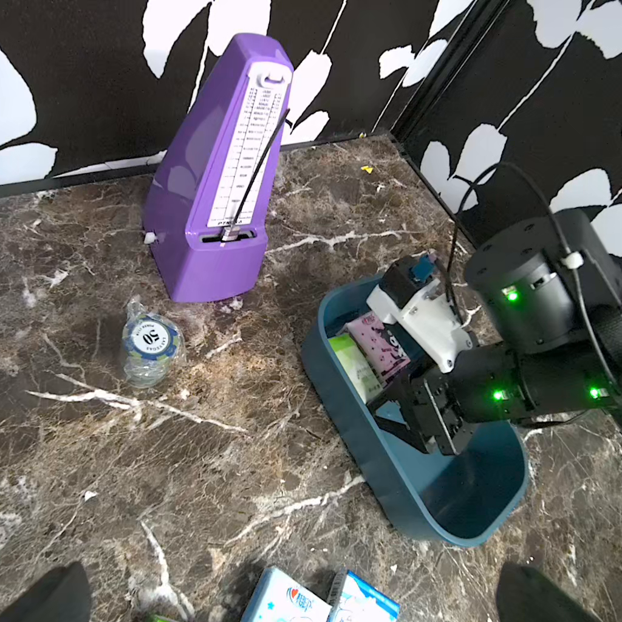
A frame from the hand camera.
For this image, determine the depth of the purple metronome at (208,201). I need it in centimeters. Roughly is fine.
33cm
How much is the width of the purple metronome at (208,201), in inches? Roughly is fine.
4in
